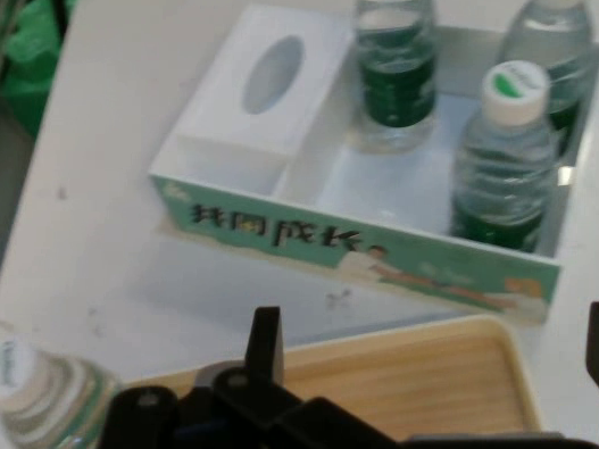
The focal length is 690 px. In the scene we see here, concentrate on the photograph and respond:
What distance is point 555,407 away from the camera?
0.450 metres

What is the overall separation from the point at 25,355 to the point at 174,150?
0.245m

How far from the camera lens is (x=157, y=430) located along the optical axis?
0.113 metres

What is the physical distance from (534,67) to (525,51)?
77 millimetres

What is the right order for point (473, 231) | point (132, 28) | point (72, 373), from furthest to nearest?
point (132, 28) > point (473, 231) > point (72, 373)

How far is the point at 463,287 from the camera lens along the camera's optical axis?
1.581 ft

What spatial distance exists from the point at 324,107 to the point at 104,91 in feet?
0.906

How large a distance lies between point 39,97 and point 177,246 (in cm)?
41.4

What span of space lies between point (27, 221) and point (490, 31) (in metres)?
0.427

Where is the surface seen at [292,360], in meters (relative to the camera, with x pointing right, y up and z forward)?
(-0.005, -0.098, 0.495)

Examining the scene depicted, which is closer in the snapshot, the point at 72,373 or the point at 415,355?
the point at 72,373

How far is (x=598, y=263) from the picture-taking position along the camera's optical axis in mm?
497

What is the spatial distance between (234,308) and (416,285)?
140 millimetres

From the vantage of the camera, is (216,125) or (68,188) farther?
(68,188)

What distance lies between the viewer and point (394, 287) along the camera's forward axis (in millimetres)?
517

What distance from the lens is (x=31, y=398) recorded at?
1.062 ft

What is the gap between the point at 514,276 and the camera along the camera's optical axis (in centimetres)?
44.5

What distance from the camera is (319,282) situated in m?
0.531

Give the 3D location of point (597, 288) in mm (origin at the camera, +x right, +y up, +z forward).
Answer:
(209, -45, 487)

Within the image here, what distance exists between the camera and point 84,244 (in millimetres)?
595

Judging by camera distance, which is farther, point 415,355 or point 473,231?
point 415,355

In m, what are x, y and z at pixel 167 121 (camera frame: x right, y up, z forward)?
(-0.126, 0.099, 0.656)

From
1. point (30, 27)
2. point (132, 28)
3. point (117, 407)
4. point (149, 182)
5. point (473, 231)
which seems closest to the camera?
point (117, 407)
